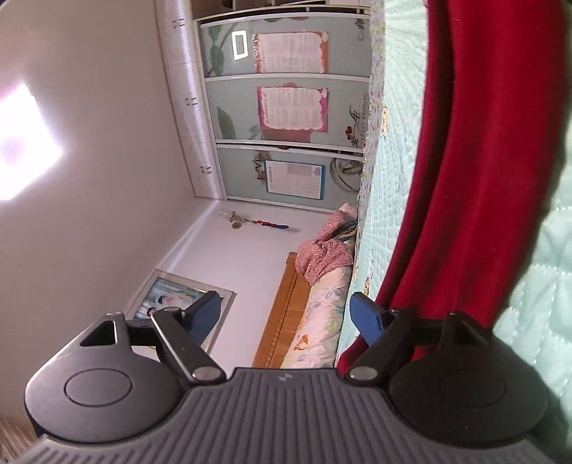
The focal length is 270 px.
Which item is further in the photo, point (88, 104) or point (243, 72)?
point (243, 72)

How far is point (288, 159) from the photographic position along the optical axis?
2496mm

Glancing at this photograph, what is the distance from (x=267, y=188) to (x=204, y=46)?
1.622 meters

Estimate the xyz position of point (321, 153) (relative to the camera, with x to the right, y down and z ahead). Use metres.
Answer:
(0.291, -0.756, 2.357)

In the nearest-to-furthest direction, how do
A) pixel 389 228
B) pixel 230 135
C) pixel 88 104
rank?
pixel 389 228 < pixel 88 104 < pixel 230 135

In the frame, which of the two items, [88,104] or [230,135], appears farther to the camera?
[230,135]

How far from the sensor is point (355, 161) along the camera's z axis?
7.608 feet

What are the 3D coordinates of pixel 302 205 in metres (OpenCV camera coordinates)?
(0.142, -0.331, 2.880)

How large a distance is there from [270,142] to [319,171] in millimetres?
547

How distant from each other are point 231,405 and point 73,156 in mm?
2159

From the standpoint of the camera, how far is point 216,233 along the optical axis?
2689 millimetres

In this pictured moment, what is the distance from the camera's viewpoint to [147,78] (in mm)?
1858

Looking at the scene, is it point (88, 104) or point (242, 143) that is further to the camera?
point (242, 143)

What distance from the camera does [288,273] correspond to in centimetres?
211.4

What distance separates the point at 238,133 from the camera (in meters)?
2.412

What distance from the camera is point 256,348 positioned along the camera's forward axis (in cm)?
181.0

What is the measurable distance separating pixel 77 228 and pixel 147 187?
2.833 ft

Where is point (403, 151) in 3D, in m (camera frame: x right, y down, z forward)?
(0.127, -0.094, 0.266)

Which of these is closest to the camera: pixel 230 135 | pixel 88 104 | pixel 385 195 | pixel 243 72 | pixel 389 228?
pixel 389 228

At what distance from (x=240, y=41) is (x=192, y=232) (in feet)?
6.434

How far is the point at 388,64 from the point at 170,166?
2.614 meters

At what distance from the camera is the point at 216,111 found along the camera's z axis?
228.7cm

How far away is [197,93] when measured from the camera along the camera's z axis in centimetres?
215.1
